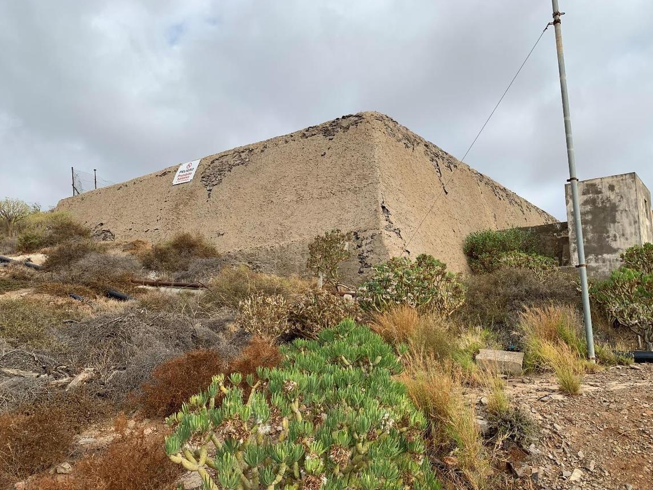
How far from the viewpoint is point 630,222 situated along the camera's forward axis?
10232 millimetres

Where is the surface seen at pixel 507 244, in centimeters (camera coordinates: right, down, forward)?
(584, -2, 1368)

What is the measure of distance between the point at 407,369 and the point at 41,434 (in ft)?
10.1

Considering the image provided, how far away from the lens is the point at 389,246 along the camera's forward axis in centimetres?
1066

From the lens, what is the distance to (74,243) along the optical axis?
14090 mm

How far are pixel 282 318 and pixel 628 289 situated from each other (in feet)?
16.3

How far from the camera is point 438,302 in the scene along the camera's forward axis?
6955mm

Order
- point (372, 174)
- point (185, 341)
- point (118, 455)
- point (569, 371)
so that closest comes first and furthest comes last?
point (118, 455)
point (569, 371)
point (185, 341)
point (372, 174)

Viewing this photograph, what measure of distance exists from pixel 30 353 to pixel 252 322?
8.55 feet

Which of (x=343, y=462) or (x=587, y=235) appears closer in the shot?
(x=343, y=462)

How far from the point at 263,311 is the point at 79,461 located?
3757 millimetres

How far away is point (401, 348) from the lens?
148 inches

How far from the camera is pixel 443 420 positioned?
324 centimetres

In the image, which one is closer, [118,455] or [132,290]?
[118,455]

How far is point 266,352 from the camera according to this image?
4.33 meters

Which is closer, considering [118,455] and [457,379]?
[118,455]

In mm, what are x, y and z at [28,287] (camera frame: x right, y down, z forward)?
(-6404, 921, 9270)

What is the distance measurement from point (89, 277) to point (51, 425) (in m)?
7.55

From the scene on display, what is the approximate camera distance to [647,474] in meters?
2.63

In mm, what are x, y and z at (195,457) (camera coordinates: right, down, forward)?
(-617, 995, 2014)

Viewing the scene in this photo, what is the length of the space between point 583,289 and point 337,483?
438cm

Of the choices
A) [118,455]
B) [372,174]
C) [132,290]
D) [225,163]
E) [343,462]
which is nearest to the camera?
[343,462]

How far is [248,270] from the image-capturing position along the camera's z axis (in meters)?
11.1
